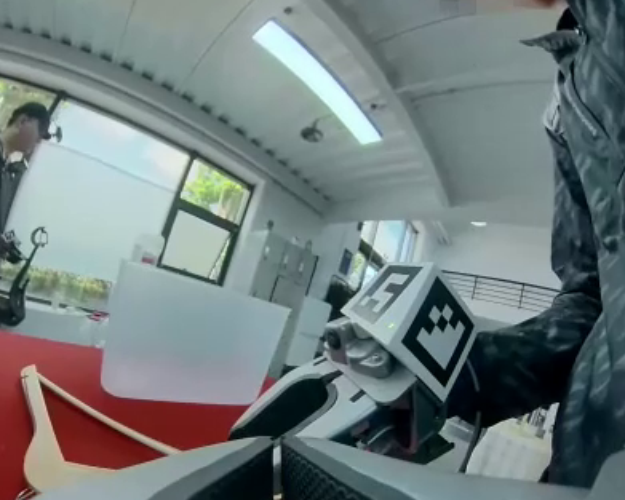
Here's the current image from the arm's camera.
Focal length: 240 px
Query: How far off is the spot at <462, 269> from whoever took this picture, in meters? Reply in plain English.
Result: The spot at <462, 269> appears at a camera distance of 6.384 meters.
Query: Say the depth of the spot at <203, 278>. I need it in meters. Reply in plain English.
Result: Relative to the camera, the spot at <203, 278> sits at a depth of 3.047 meters.
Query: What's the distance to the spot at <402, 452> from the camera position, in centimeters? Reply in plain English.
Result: Along the camera's viewing axis, the spot at <402, 452> is 14.0 centimeters out.
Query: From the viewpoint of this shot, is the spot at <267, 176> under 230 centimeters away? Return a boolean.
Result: false
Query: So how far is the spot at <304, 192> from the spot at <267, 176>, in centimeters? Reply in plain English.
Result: Measured point to point, the spot at <304, 192> and the spot at <267, 176> are 62.9 centimeters apart.
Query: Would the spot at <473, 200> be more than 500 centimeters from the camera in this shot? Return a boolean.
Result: false
